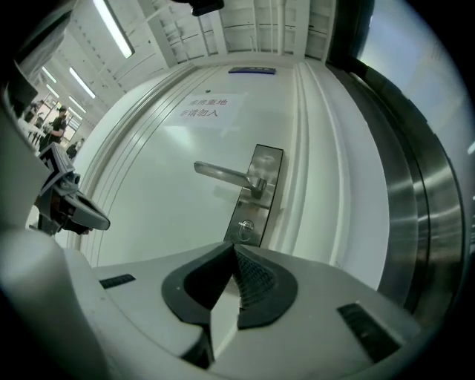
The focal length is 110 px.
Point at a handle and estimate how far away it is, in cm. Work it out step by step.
Location: (251, 182)
Edges: (198, 162), (262, 190)
Apparent size = sqrt((262 - 198)^2 + (190 - 162)^2) = 70 px
Real size ≈ 12.5 cm
Depth = focal length * real size / apparent size = 110 * 12.5 / 70 = 19.6 cm
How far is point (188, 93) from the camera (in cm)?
48.1
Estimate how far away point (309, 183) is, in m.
0.194
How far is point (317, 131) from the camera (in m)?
0.232
